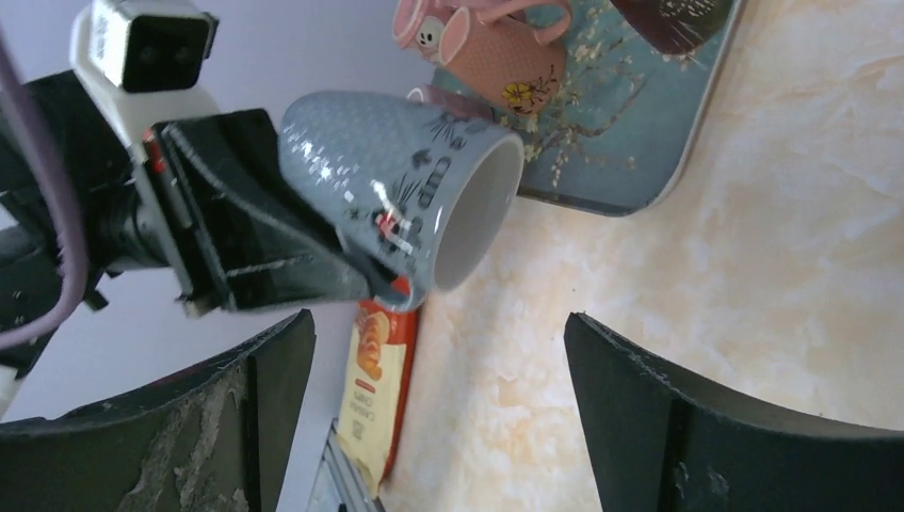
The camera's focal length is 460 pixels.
Taking the terracotta mug at [500, 53] as the reference, is the grey mug at [406, 170] closer or farther from the camera's point of view?
closer
Does the terracotta mug at [500, 53] show up to the left of the hand in the frame? Answer yes or no.
no
Is the grey mug off the gripper's direction of travel by a distance of at most 1 centimetre? Answer yes or no.
no
Should the grey mug at [406, 170] go down or up in the frame in order to reach the terracotta mug at [500, 53]?
up
